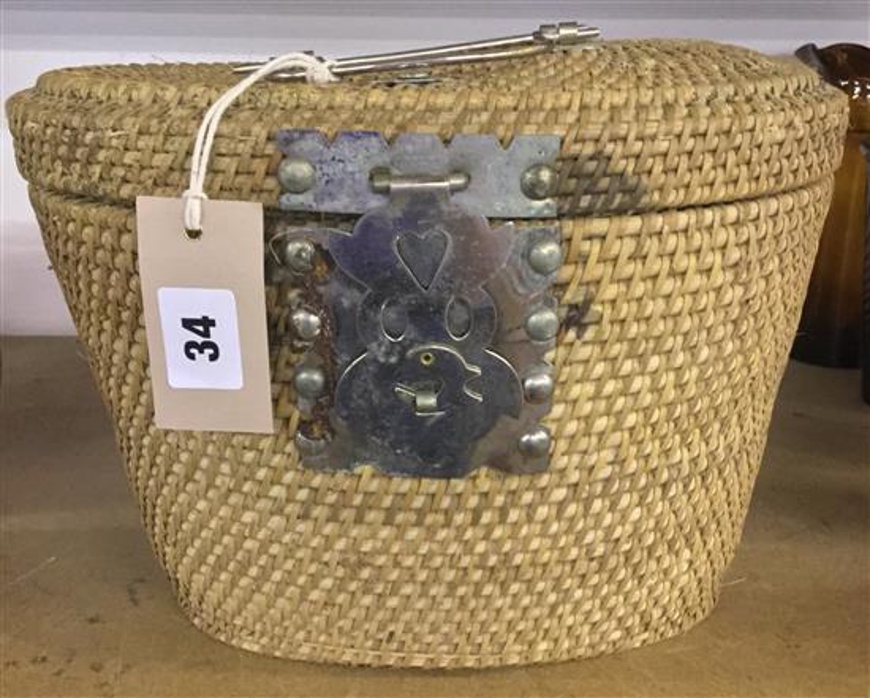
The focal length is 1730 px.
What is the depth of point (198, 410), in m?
0.553
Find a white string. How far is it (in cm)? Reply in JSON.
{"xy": [215, 114], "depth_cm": 52.3}
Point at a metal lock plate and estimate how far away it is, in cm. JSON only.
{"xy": [423, 303], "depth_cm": 53.4}
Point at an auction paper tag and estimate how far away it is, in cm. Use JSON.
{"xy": [206, 317], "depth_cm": 53.6}
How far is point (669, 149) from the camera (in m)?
0.523
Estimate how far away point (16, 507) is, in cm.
71.6
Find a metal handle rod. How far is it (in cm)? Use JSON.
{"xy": [459, 51], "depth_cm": 57.4}
